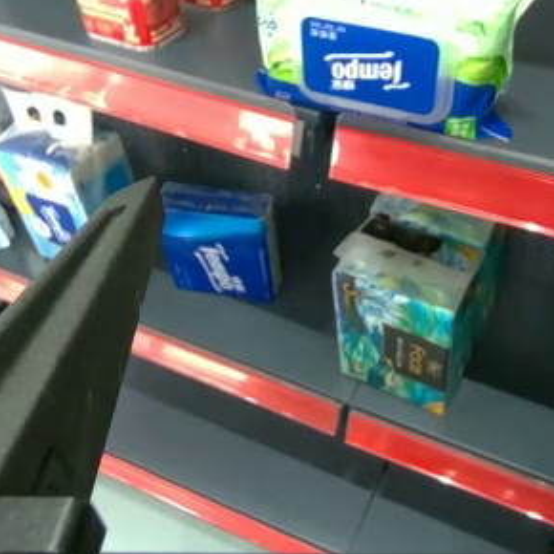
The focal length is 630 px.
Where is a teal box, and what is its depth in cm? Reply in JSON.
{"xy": [62, 174], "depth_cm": 70.1}
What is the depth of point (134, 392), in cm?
103.0
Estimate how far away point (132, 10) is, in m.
0.483
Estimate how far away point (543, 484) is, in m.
0.636
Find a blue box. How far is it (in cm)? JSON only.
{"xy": [218, 232], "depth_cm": 72.1}
